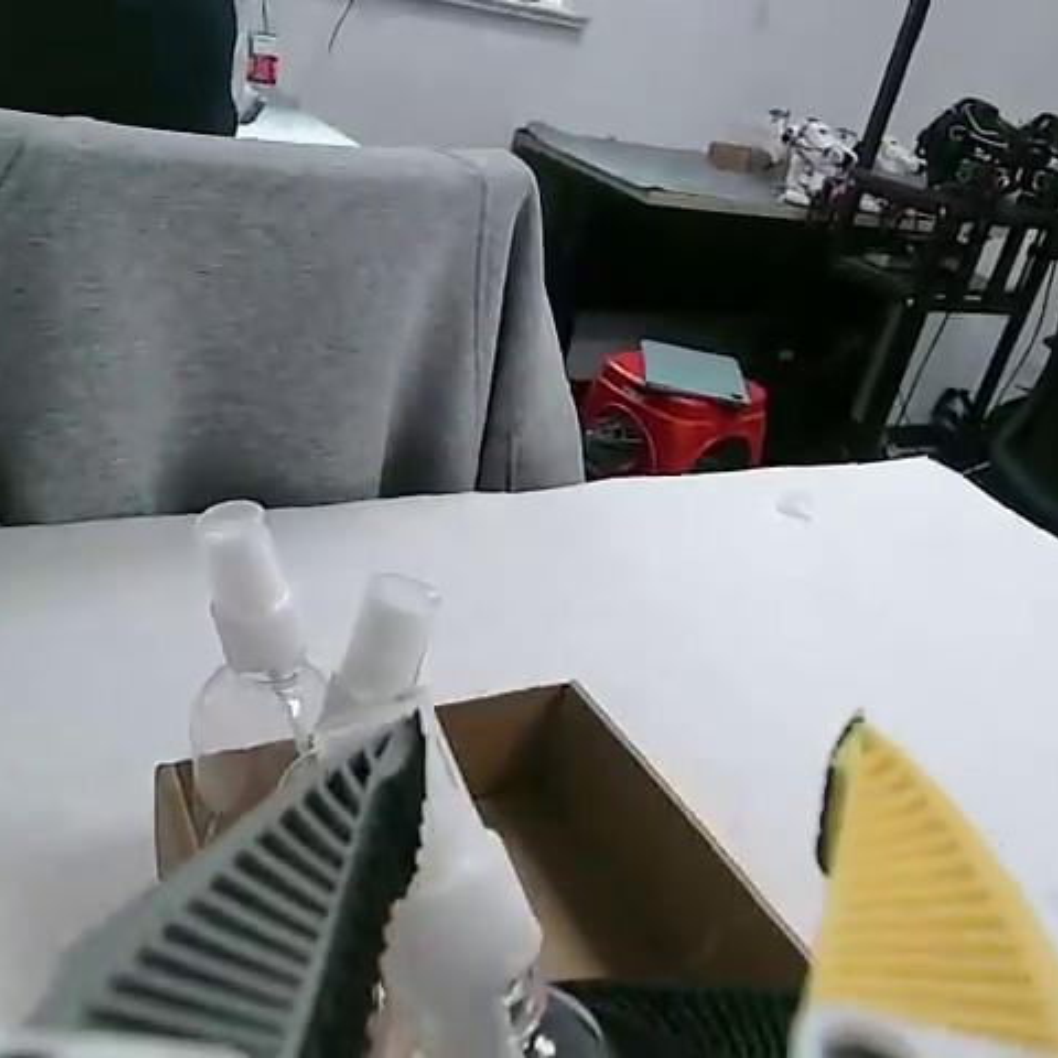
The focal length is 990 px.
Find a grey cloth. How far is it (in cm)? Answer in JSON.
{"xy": [133, 307], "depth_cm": 45.7}
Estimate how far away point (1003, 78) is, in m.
2.211
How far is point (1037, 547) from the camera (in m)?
0.578
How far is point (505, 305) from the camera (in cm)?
53.3
